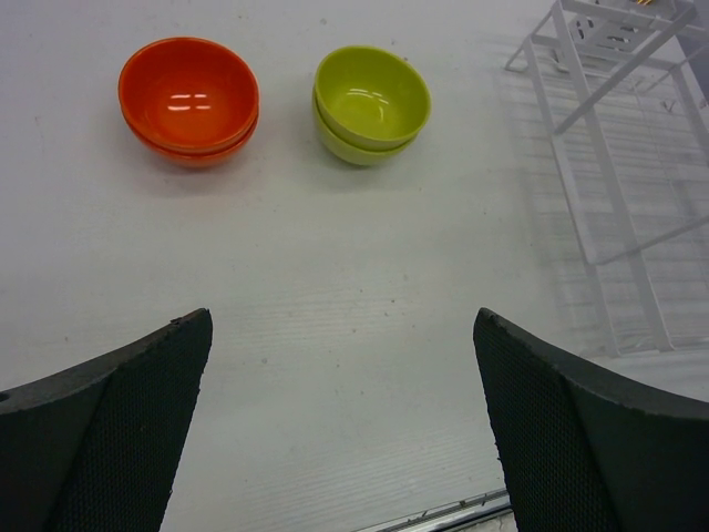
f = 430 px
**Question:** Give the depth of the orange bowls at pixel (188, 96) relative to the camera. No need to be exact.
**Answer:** 15 in.

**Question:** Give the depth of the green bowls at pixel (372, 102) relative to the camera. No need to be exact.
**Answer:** 18 in.

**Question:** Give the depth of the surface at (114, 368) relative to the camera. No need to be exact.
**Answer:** 4 in.

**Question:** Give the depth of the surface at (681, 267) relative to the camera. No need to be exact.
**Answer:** 22 in.

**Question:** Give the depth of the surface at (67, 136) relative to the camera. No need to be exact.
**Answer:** 15 in.

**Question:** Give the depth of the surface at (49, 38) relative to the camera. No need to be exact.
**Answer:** 16 in.

